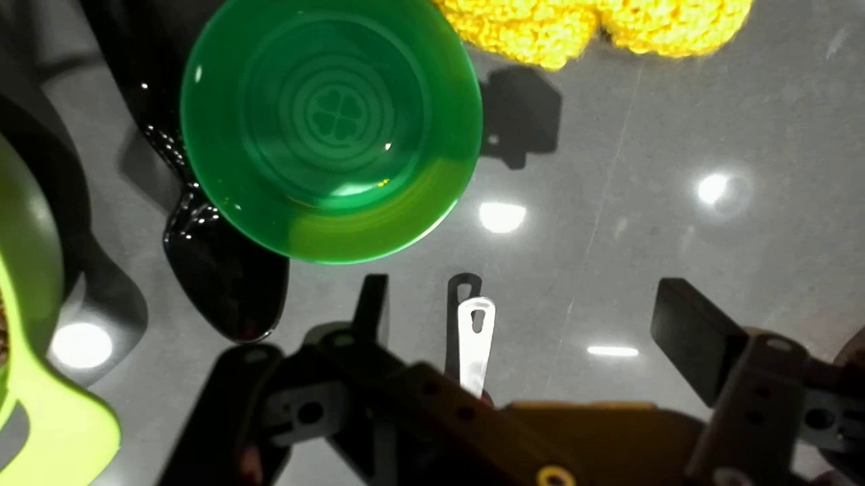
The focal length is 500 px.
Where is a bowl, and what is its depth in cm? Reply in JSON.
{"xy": [332, 113], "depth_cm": 23.6}
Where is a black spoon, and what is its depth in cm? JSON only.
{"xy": [232, 274], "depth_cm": 23.0}
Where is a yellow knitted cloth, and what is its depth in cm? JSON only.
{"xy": [538, 31], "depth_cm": 22.5}
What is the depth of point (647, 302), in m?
0.324
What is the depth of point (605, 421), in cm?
9.3
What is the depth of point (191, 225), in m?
0.229
